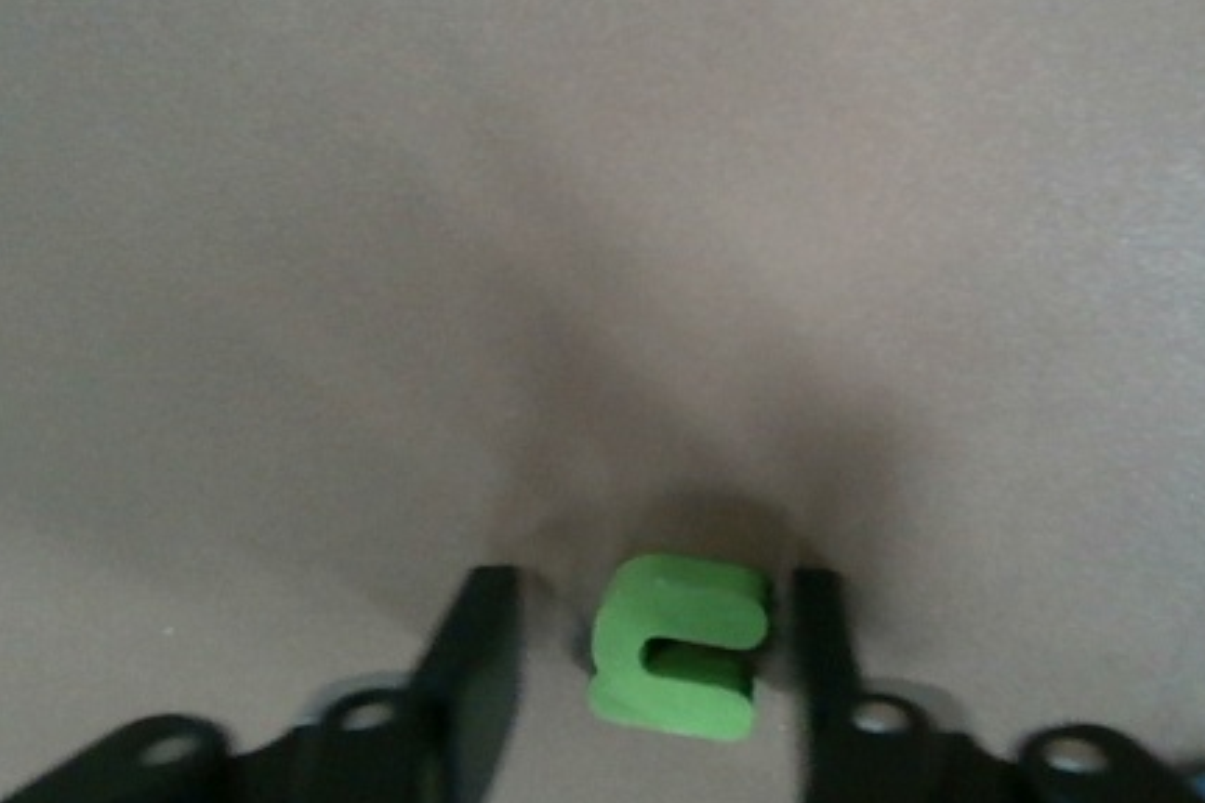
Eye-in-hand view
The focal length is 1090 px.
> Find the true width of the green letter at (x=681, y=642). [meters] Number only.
0.025
